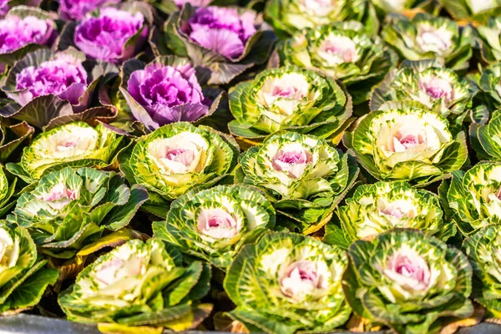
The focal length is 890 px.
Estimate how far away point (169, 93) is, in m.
1.393
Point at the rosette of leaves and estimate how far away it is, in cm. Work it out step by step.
Position in the image: (139, 290)
Endpoints: (58, 296), (209, 285)
Size in pixels = √((209 - 58)² + (296 - 285)²) = 151 px
Actual size ≈ 19.1 cm
Distance = focal length × actual size / size in pixels = 890 × 19.1 / 151 = 112.6 cm
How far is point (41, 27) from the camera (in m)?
1.556
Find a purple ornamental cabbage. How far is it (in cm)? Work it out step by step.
Position in the image: (168, 93)
Endpoints: (127, 83), (210, 104)
Size in pixels = √((210 - 127)² + (104 - 83)²) = 86 px
Actual size ≈ 13.4 cm
Distance = focal length × actual size / size in pixels = 890 × 13.4 / 86 = 138.7 cm
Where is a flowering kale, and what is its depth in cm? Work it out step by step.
Position in the image: (342, 56)
Endpoints: (285, 41), (391, 68)
Size in pixels = √((391 - 285)² + (68 - 41)²) = 109 px
Actual size ≈ 18.3 cm
Distance = focal length × actual size / size in pixels = 890 × 18.3 / 109 = 149.4 cm
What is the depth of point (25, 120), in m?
1.420
